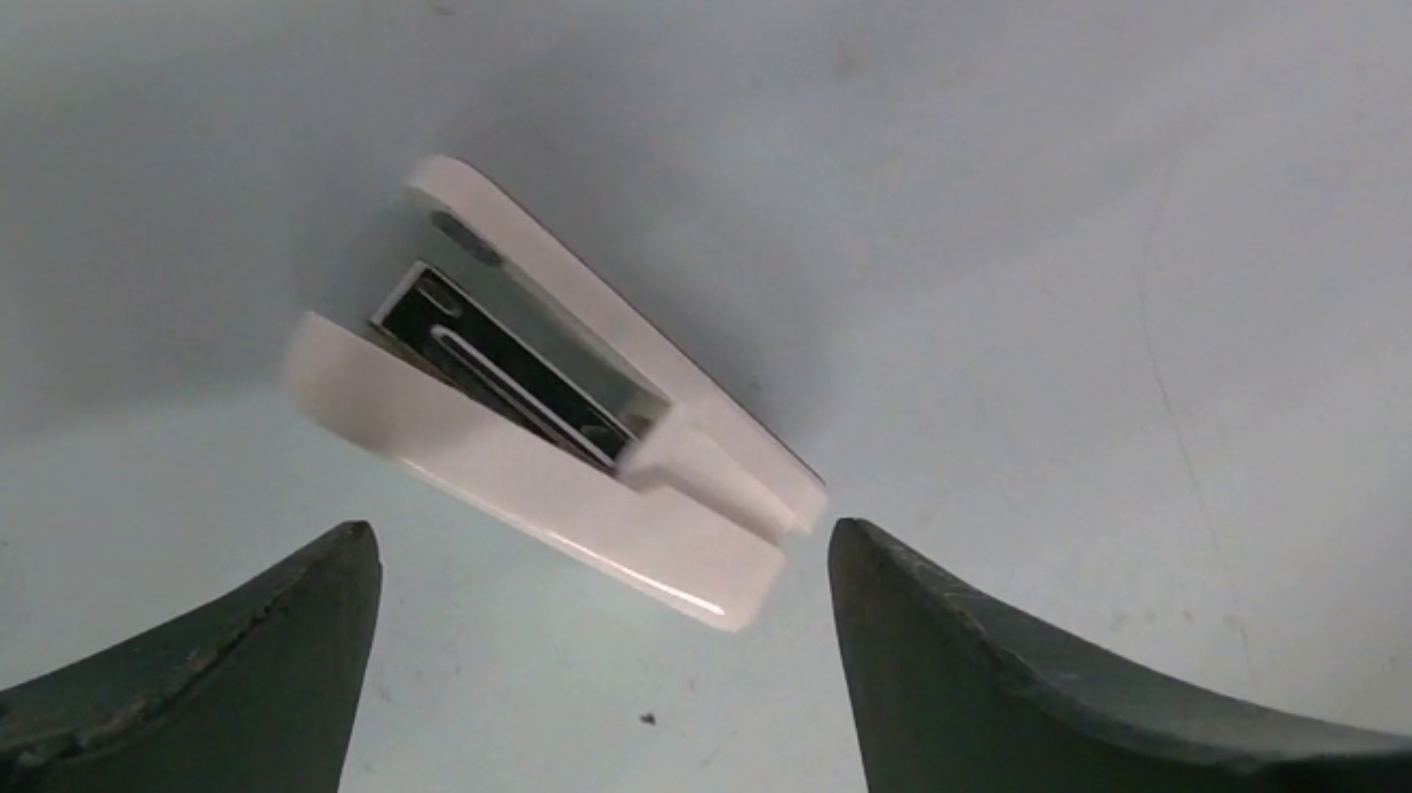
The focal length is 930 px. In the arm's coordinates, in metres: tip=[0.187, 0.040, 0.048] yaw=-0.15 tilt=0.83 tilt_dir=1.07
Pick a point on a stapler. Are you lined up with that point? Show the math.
Stapler: pixel (559, 400)
Going straight down, the gripper lands at: (568, 522)
Gap right in the picture ≈ 0.004 m
Gap up in the picture ≈ 0.021 m
Picture right, in the arm's axes = (cos(yaw), sin(yaw)) = (cos(-0.15), sin(-0.15)) = (0.989, -0.149)
Picture up, in the arm's axes = (-sin(yaw), cos(yaw)) = (0.149, 0.989)
Move = gap right × picture right + gap up × picture up = 0.004 × (0.989, -0.149) + 0.021 × (0.149, 0.989) = (0.007, 0.020) m
Goal = tip + move = (0.187, 0.040) + (0.007, 0.020) = (0.194, 0.060) m
Distance to move = √(0.007² + 0.020²) = 0.021 m
Lined up (within 0.02 m)? 0.021 ≥ 0.02, so no
